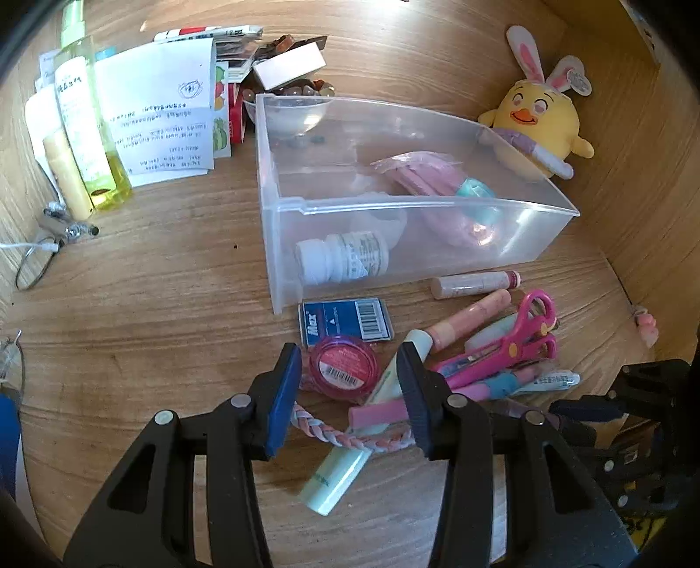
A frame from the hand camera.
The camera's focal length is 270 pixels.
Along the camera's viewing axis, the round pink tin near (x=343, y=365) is 125 mm out.
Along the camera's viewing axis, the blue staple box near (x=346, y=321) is 147 mm out.
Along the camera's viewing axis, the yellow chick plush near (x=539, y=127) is 269 mm out.
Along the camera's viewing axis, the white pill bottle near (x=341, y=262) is 137 mm out.
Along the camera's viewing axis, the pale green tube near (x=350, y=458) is 93 mm out.
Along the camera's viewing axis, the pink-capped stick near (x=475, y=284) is 175 mm out.
